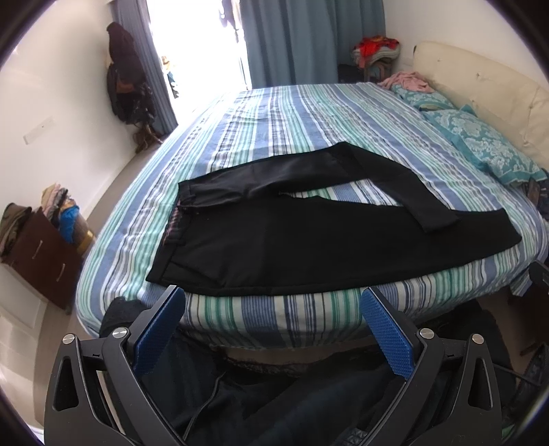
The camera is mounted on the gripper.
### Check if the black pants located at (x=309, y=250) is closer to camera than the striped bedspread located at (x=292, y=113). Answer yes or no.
Yes.

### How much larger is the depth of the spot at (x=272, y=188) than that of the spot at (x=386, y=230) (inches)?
4 inches.

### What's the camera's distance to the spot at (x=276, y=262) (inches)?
14 inches.

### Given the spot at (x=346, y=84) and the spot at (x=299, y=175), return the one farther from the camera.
The spot at (x=346, y=84).

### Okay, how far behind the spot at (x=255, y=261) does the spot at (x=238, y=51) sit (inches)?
70 inches.

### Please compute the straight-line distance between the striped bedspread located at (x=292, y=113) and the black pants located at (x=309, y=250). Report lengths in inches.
33 inches.

